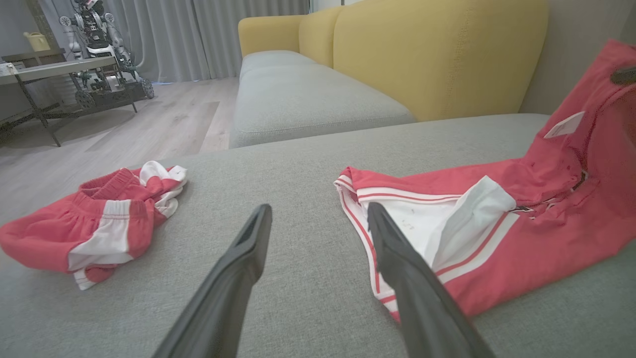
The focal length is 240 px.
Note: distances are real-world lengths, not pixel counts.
How far would I have to move to get from the point at (329, 186) to the point at (294, 297) in a straight line? Reply in plain English. -> Straight line: 152 mm.
What's the distance to the point at (62, 104) from the camera position? Reply in plain English. -> 2252 mm from the camera.
Which is nearer to us in this shot, the point at (294, 297) or the point at (340, 147)? Reply in plain English. -> Looks like the point at (294, 297).
In terms of depth, which comes first from the camera: the point at (499, 40) or the point at (317, 218)? Reply in plain English. -> It looks like the point at (317, 218) is nearer.
